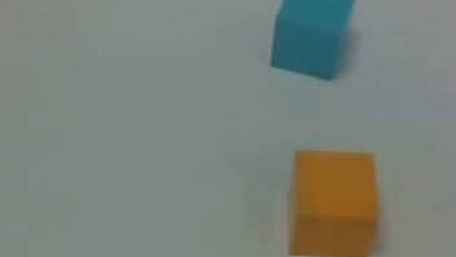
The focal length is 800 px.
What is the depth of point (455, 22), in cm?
53.4
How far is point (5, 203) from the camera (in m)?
0.44
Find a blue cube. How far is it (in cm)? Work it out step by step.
Pixel: (313, 19)
Edge pixels: (276, 19), (346, 36)
Span in the image = √((346 − 276)² + (36 − 19)²) = 72 px
True span ≈ 4.2 cm
Depth = focal length × true span ÷ span in the image = 800 × 4.2 ÷ 72 = 46.7 cm
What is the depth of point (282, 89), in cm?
49.4
